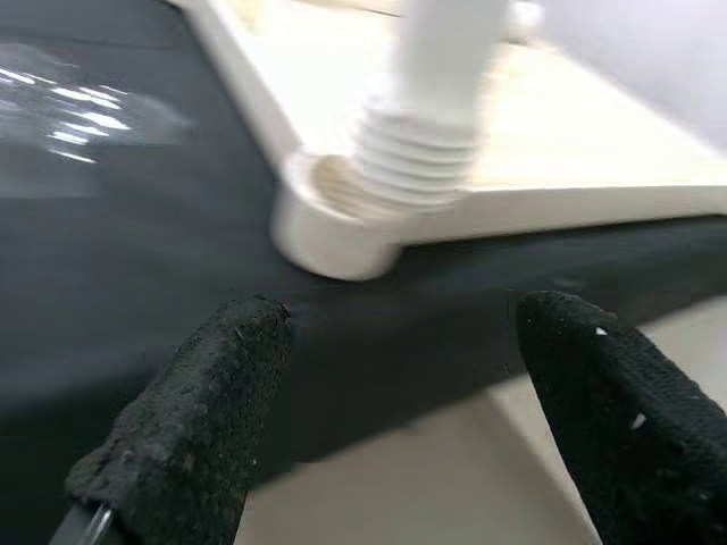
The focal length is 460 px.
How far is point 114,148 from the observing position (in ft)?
0.70

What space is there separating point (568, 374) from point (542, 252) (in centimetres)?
20.5

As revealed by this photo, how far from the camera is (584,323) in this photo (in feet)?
0.26

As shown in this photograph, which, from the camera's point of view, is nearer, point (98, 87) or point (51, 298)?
point (51, 298)

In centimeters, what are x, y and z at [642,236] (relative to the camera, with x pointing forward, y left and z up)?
(33.5, -20.1, 2.7)

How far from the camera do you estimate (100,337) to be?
5.71 inches

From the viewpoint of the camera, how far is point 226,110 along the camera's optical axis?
0.27 m

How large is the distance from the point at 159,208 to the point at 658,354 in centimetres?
18.6

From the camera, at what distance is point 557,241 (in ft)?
0.94

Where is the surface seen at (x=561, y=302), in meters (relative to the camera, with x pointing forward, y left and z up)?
(0.088, -0.038, -0.005)

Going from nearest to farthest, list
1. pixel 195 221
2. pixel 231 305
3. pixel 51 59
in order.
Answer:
pixel 231 305 → pixel 195 221 → pixel 51 59

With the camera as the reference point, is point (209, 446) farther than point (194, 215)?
No

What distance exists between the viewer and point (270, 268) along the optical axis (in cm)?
18.8

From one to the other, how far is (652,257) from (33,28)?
0.41m

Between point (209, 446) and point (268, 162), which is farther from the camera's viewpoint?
point (268, 162)

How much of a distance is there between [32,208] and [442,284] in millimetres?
169

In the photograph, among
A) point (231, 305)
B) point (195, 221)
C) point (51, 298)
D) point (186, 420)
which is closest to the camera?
point (186, 420)

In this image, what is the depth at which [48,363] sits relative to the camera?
13.4 centimetres

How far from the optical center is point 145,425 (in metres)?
0.06

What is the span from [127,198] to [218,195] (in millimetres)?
37

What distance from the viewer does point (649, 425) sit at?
6.0 cm

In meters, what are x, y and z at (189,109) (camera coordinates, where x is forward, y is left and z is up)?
(0.258, 0.098, 0.092)
